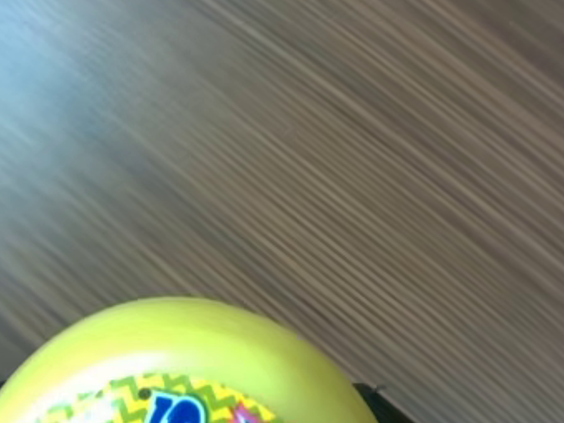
Input: Estimate, in the real 3D scene, the distance from the spot at pixel 34,342 to the spot at pixel 286,233.
Output: 7.5cm
Input: Estimate, in the real 3D scene, the distance from the spot at pixel 226,70 to the spot at pixel 457,116.
Output: 6.8cm
Input: Estimate, in the real 3D scene, the distance from the spot at pixel 118,198 to the spot at pixel 256,219.
Output: 3.9cm
